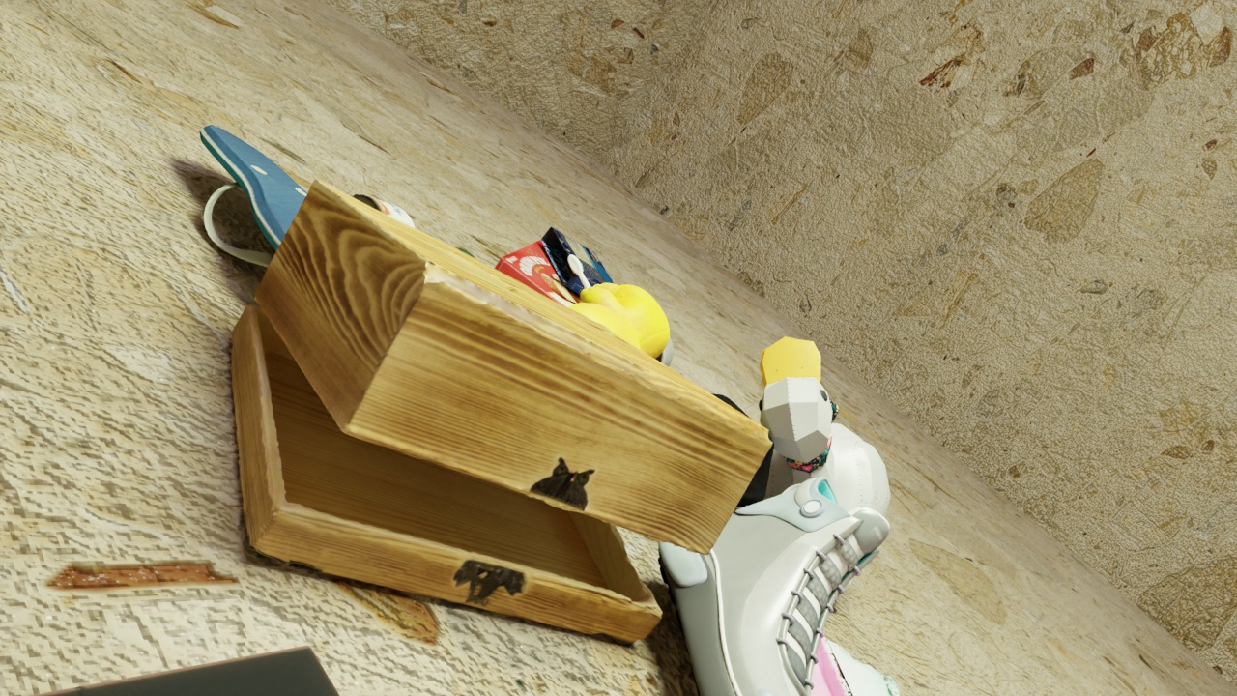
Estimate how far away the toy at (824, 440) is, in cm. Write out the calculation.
Edge pixels: (766, 348), (886, 514)
True size ≈ 21.1 cm
Size in the image = √((886 - 766)² + (514 - 348)²) = 205 px
Focal length ≈ 890 px
Distance from the camera = focal length · true size / size in the image = 890 · 21.1 / 205 = 91.6 cm
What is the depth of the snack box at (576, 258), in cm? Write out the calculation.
Edge pixels: (551, 227), (590, 287)
True size ≈ 9.1 cm
Size in the image = √((590 - 551)² + (287 - 227)²) = 72 px
Distance from the camera = focal length · true size / size in the image = 890 · 9.1 / 72 = 112.5 cm
